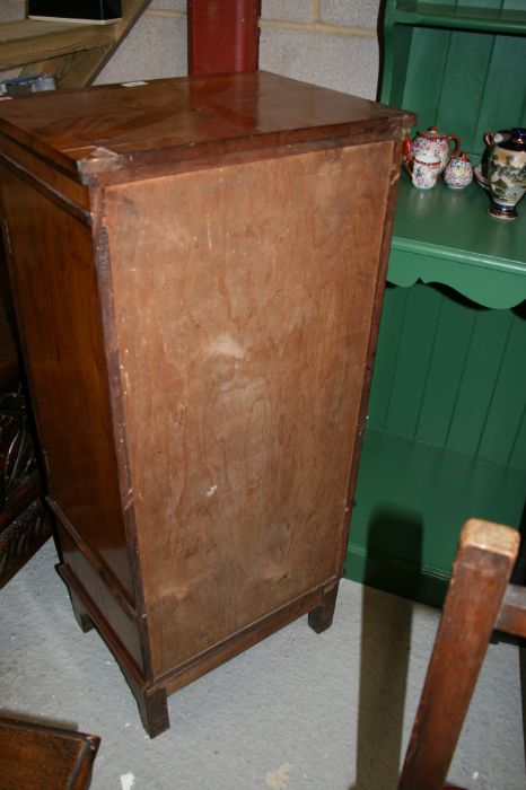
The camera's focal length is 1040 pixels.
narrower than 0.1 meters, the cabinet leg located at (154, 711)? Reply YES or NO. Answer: YES.
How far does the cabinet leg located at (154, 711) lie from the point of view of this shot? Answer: 1.90 meters.
